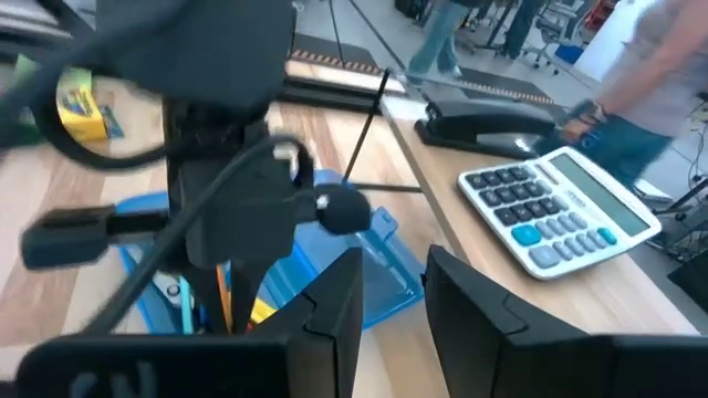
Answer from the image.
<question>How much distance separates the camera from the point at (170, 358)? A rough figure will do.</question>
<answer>Its depth is about 35 mm.</answer>
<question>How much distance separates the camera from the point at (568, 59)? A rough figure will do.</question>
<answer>Its depth is about 4910 mm.</answer>
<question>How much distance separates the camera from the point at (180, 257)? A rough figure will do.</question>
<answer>Its depth is about 197 mm.</answer>
